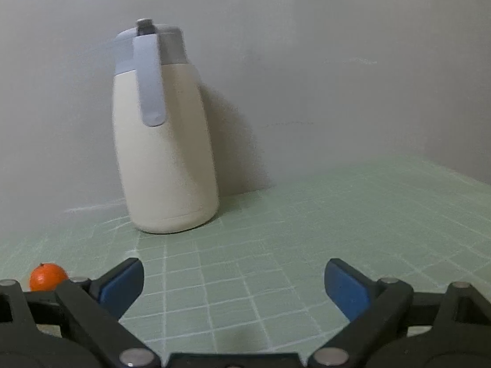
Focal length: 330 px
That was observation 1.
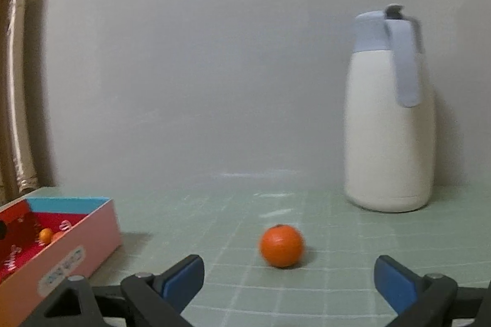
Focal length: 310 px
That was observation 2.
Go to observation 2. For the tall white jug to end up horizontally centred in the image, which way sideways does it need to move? left
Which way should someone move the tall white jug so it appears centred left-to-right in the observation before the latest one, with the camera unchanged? right
